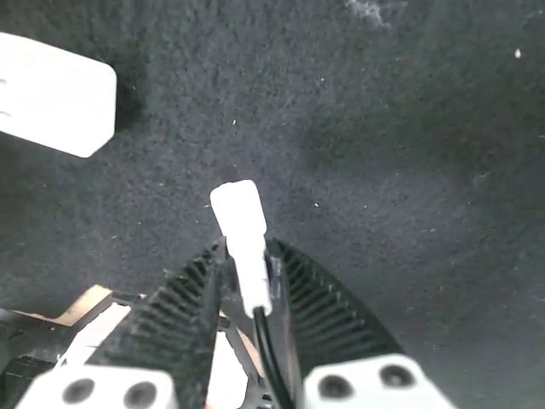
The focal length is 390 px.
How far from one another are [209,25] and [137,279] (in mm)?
132

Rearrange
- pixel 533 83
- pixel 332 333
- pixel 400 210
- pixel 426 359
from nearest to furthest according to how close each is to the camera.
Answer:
pixel 332 333 < pixel 533 83 < pixel 400 210 < pixel 426 359

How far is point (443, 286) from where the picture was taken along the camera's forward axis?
174 millimetres

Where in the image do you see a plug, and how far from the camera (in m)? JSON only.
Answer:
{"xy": [240, 214], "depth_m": 0.122}

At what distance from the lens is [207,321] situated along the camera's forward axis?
0.096m

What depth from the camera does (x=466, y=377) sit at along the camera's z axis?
21.2 cm

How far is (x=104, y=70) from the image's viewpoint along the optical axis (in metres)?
0.131

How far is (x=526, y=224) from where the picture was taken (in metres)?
0.150

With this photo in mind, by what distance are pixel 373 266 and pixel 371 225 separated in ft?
0.077

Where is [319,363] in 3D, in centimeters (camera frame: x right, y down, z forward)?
(1.1, 3.3, 7.9)

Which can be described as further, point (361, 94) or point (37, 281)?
point (37, 281)

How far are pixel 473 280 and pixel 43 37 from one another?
19.3 cm

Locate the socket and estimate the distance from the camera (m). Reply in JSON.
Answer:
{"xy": [52, 89], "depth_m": 0.125}

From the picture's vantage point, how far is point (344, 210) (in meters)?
0.157

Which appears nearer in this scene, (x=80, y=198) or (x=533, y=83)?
(x=533, y=83)

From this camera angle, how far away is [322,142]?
0.464 feet

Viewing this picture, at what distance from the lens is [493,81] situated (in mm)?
122

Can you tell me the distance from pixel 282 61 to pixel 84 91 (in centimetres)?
6.5

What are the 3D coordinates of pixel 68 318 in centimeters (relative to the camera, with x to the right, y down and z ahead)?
(-12.0, 7.1, 23.3)
